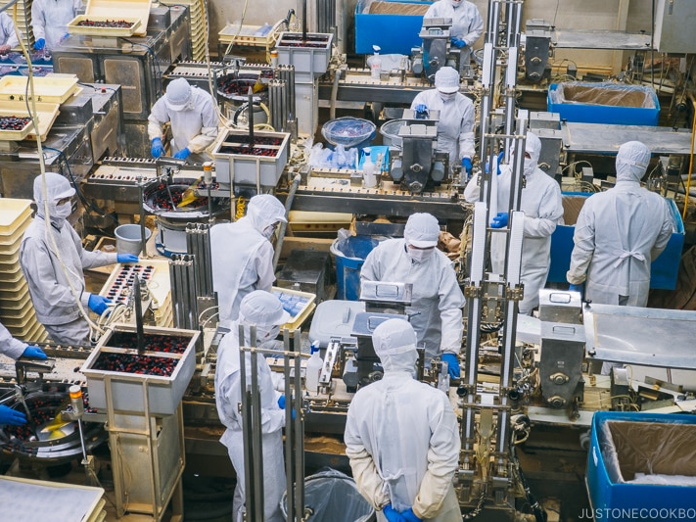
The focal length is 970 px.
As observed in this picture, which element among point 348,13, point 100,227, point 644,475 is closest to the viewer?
point 644,475

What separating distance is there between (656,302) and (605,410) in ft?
8.52

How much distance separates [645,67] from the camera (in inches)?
377

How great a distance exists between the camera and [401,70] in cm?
853

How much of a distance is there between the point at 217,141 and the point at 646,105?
154 inches

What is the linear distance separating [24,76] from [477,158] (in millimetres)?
3440

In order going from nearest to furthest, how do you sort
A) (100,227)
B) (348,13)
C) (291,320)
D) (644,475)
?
(644,475) < (291,320) < (100,227) < (348,13)

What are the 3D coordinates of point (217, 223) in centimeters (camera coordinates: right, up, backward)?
(-82, 24, -616)

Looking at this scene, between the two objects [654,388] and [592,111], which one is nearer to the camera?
[654,388]

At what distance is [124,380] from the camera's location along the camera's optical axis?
14.1 ft

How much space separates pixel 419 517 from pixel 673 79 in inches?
254

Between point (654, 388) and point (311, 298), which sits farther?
point (311, 298)

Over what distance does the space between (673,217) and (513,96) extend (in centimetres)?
172

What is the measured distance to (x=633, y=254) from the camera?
6063 mm

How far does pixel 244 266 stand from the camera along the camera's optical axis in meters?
5.54

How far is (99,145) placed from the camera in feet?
24.5

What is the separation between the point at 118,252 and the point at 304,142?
1714mm

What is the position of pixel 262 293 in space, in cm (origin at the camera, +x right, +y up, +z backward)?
(-39, -15, -451)

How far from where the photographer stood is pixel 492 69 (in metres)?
6.55

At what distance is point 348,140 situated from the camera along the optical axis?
25.5 feet

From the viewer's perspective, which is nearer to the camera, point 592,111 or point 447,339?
point 447,339

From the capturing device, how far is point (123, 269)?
243 inches

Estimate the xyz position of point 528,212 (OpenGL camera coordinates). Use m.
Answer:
(1.15, 0.31, -6.19)
